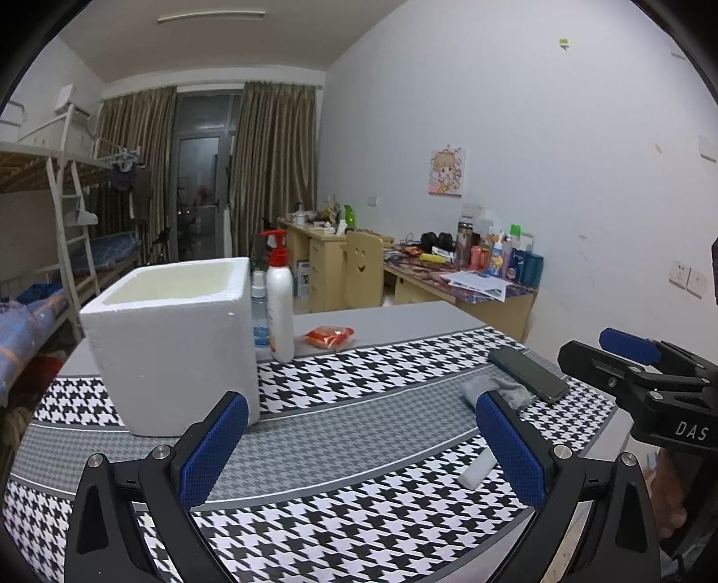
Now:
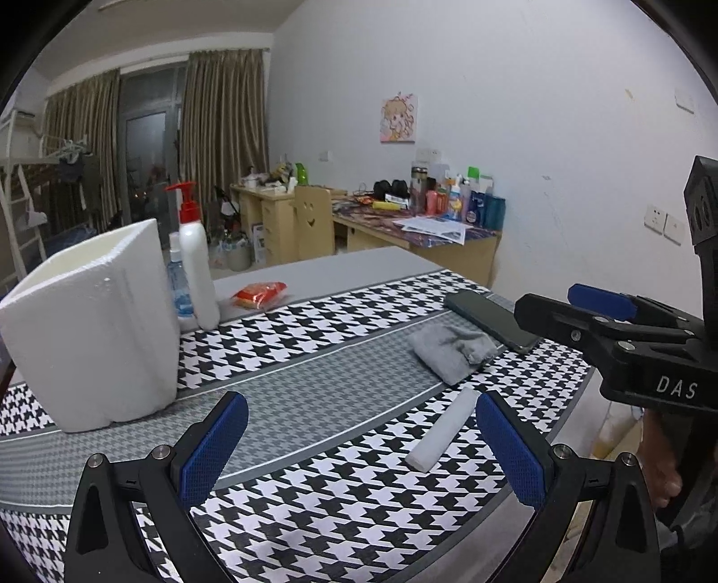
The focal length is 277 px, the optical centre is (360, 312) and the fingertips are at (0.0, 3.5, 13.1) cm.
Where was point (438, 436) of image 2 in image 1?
[467, 473]
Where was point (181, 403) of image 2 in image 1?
[264, 424]
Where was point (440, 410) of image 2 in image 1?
[470, 452]
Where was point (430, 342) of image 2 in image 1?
[478, 390]
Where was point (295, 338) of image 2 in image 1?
[365, 379]
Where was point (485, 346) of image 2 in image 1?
[522, 395]
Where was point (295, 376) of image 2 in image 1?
[367, 411]
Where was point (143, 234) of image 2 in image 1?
[247, 275]
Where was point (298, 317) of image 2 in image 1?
[365, 360]
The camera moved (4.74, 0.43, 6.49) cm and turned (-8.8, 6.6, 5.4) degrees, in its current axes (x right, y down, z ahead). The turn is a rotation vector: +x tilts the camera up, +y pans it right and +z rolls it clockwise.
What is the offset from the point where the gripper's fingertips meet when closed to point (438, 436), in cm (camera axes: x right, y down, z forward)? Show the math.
Same point in image 1: (467, 473)
Lens distortion: too large to triangulate
Depth by eye ≈ 21.0 cm
Right of the camera ≈ 6.5 cm
Down from the camera ≈ 10.4 cm
Offset = (right, down, depth) − fingertips = (6.5, 10.4, 21.0) − (0.0, 3.5, 13.1) = (6.5, 6.9, 7.9) cm
If I closed now, would that point be between the fingertips? no
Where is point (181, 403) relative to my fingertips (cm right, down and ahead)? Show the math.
Same point in image 1: (264, 424)
Lens distortion: too large to triangulate
Depth by eye ≈ 22.7 cm
Right of the camera ≈ -18.2 cm
Down from the camera ≈ 9.2 cm
Offset = (right, down, depth) − fingertips = (-18.2, 9.2, 22.7) − (0.0, 3.5, 13.1) = (-18.2, 5.7, 9.6) cm
If I closed now, would that point be between the fingertips? no
